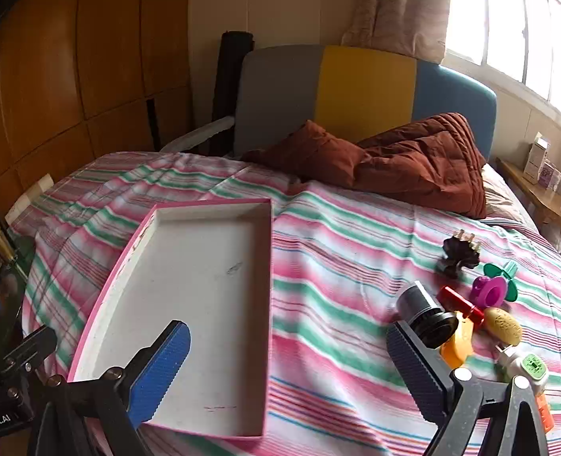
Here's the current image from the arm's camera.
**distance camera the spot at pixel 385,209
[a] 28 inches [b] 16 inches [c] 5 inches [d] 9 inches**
b

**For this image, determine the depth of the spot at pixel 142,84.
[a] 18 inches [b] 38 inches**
b

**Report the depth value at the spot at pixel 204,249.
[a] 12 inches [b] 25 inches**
a

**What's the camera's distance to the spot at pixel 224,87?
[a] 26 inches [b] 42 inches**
b

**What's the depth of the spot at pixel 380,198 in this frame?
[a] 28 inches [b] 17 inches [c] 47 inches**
b

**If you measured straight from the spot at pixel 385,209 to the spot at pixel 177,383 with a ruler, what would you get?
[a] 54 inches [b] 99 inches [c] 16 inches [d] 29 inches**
c

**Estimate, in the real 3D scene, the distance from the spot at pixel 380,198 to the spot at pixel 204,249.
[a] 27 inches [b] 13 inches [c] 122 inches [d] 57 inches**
b

